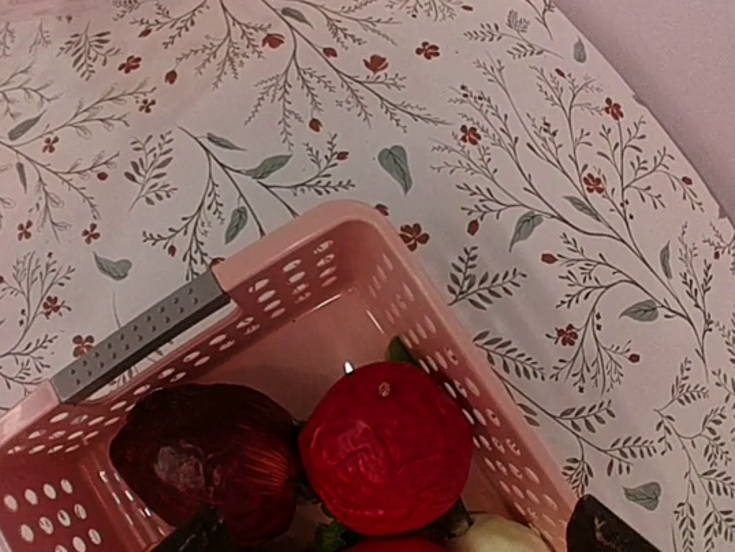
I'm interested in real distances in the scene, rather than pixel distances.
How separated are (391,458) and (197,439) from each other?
75 mm

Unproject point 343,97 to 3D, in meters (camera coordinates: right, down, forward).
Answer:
(-0.016, -0.114, 0.284)

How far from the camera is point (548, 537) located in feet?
0.604

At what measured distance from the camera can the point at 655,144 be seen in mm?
299

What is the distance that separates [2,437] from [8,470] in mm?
29

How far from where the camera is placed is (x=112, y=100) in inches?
10.77

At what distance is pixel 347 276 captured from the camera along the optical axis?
234 mm

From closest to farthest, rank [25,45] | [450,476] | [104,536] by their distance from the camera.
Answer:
[450,476] < [104,536] < [25,45]

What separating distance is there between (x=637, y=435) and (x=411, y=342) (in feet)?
0.530

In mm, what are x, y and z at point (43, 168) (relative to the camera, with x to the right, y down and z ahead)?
(-220, -73, 257)

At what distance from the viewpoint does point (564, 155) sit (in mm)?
286

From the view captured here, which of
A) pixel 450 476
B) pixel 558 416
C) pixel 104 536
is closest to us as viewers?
pixel 450 476

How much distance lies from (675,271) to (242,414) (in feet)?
0.935

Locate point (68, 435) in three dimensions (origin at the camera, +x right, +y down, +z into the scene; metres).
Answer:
(-0.141, 0.073, 0.179)

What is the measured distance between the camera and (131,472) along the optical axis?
0.165 meters

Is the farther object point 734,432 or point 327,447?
point 734,432

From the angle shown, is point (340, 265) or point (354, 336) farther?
point (354, 336)

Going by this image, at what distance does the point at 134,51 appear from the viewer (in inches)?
11.24

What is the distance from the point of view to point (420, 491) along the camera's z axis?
0.527ft

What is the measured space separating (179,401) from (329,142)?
6.75 inches

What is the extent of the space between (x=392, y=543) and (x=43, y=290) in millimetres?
241

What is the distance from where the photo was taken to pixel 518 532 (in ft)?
0.620

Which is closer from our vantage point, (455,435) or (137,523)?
(455,435)
